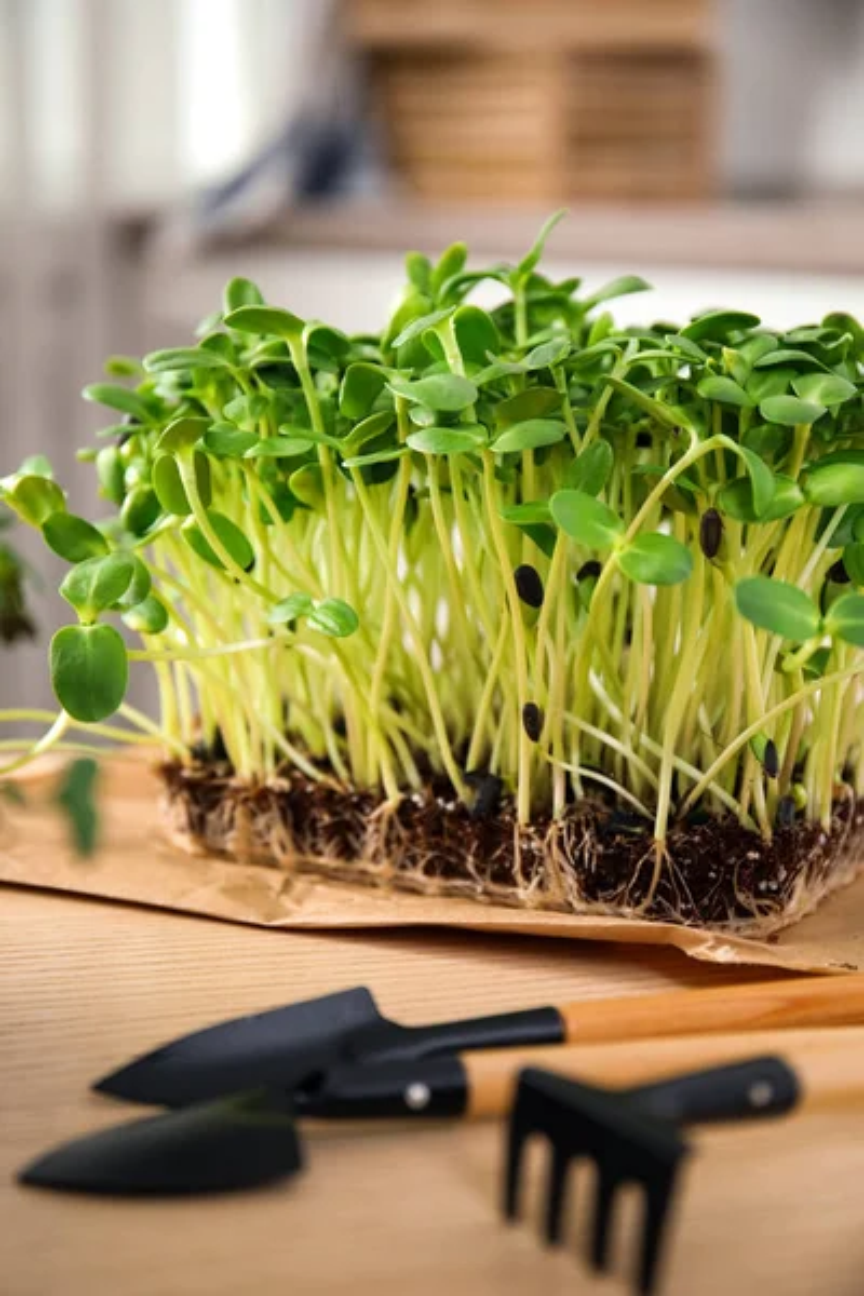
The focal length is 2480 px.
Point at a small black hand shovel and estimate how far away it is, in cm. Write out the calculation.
Pixel: (379, 1094)
Edges: (22, 1171), (858, 1029)
Size in the image = sqrt((858 - 22)^2 + (1171 - 1029)^2) = 848 px
Actual size ≈ 15.6 cm
Depth = focal length * actual size / size in the image = 2480 * 15.6 / 848 = 45.6 cm
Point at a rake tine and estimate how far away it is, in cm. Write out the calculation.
Pixel: (603, 1217)
Edges: (599, 1271), (605, 1167)
Size in the image = sqrt((605 - 599)^2 + (1271 - 1167)^2) = 104 px
Actual size ≈ 1.8 cm
Depth = focal length * actual size / size in the image = 2480 * 1.8 / 104 = 42.9 cm
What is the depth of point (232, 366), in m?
0.585
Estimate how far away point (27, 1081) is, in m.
0.498
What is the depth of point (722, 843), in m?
0.571
